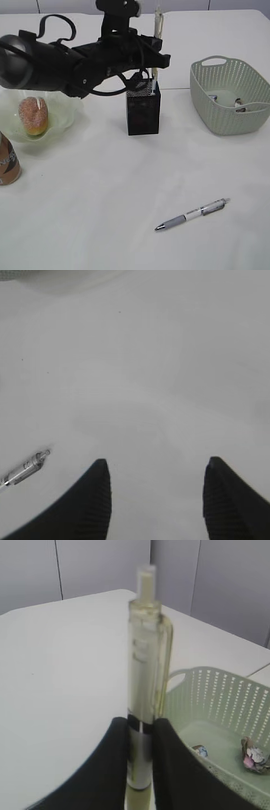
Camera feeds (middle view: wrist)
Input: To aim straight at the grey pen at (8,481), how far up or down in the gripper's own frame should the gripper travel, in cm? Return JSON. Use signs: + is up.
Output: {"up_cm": -13.9}
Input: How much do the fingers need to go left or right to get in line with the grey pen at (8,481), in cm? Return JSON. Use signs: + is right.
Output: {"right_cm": -15.7}
